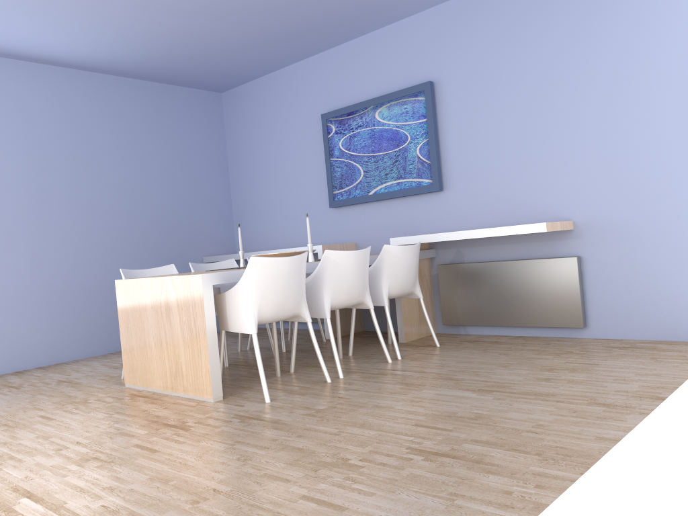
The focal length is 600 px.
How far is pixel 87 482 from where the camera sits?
7.32ft

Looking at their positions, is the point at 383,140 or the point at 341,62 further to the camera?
the point at 341,62

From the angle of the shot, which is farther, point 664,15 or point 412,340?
point 412,340

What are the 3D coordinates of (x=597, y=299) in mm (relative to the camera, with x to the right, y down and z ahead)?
(1773, 289, 4164)

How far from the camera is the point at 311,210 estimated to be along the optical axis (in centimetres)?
600

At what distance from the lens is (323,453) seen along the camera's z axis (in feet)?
7.59

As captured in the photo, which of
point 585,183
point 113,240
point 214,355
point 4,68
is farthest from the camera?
point 113,240

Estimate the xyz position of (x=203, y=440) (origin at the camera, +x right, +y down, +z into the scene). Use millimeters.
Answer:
(-621, 805, 2628)

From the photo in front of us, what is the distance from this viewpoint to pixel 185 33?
4977 millimetres

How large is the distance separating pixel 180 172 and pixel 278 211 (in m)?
1.13

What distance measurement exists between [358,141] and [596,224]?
2.23 m

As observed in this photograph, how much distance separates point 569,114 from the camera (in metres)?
4.21

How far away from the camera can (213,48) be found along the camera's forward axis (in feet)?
17.7

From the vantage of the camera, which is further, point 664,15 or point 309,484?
point 664,15

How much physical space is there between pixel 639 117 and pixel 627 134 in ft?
0.43

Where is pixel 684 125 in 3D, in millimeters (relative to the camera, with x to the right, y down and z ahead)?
(2136, -827, 3732)

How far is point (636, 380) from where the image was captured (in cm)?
297

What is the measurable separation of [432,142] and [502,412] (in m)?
2.79

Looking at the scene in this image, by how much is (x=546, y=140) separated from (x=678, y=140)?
0.87m

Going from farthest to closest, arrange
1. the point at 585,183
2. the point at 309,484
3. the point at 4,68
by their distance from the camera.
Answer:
the point at 4,68 > the point at 585,183 > the point at 309,484

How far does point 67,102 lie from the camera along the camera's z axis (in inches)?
217

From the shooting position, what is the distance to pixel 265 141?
21.0ft

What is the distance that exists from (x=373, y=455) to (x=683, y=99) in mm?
3041
